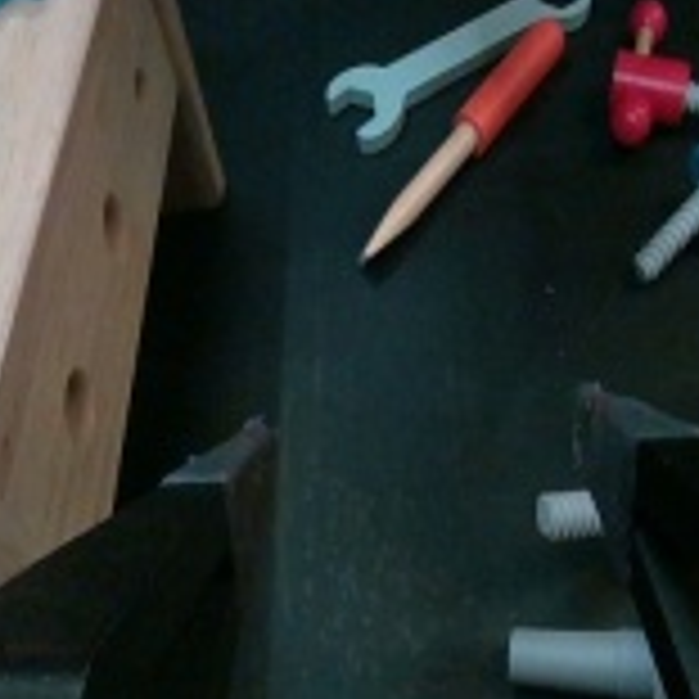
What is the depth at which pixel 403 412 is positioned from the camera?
0.262 metres

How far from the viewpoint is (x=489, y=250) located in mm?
290

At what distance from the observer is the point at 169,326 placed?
0.293 m

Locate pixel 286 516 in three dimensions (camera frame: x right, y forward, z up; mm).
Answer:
(-22, 252, -44)

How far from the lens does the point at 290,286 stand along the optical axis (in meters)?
0.295

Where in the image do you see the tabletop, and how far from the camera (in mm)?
(376, 516), 247 mm

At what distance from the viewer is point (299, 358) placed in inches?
10.97

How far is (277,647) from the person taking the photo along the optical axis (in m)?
0.233

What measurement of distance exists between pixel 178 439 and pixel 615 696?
16.4cm

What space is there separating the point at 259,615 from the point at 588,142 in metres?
0.206

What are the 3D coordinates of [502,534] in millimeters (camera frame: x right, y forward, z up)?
(52, 237, -47)

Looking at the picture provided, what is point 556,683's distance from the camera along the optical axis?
20.5cm

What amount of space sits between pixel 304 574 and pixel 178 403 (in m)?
0.073

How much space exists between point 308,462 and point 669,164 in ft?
0.602

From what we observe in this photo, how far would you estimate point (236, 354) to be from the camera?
0.283m
